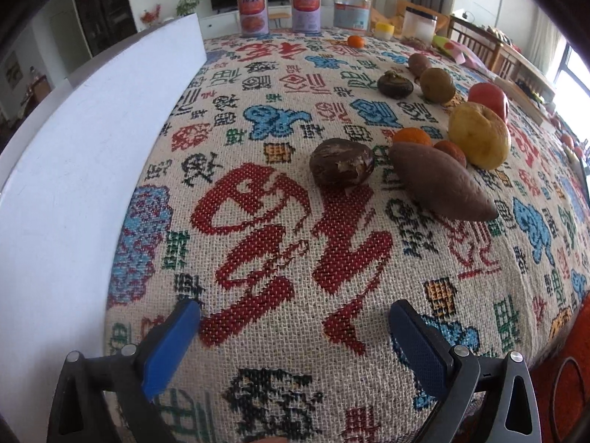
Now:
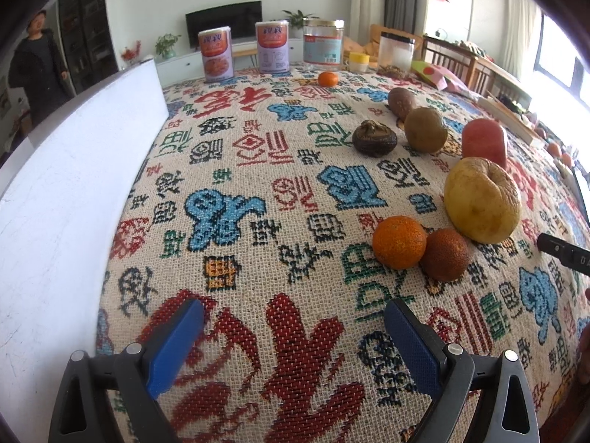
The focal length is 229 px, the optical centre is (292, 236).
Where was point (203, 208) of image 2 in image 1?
[260, 116]
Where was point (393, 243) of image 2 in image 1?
[408, 140]
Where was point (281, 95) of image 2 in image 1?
[315, 50]
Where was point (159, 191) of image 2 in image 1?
[217, 107]
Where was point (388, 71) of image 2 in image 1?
[411, 41]
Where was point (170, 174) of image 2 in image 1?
[225, 96]
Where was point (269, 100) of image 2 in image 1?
[305, 53]
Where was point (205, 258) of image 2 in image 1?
[265, 144]
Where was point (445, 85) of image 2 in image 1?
[463, 60]
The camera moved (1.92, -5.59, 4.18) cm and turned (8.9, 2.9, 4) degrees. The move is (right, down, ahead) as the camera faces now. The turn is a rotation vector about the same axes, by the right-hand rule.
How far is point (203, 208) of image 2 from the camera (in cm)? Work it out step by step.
Match in image 1: (260, 116)
Lens distortion: too large to triangulate
Depth by eye ≈ 15.6 cm
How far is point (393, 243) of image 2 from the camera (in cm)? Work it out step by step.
Match in image 1: (408, 140)
Lens distortion: too large to triangulate
Depth by eye ≈ 11.2 cm
